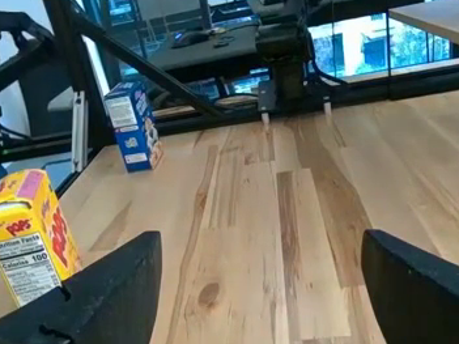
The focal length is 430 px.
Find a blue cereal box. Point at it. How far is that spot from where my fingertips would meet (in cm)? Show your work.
Where the fingertips would meet: pixel (269, 247), depth ≈ 10.9 cm
Blue cereal box: pixel (127, 101), depth ≈ 59.8 cm
Ahead = object depth − fingertip depth = 59.8 − 10.9 = 48.9 cm
Right of the fingertips ≈ -15.2 cm
Down from the fingertips ≈ -12.2 cm
Total distance = √(ahead² + right² + down²) = √(48.9² + (-15.2)² + (-12.2)²) = 52.6 cm
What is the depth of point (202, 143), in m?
0.71
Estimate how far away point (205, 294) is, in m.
0.37
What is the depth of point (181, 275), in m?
0.40
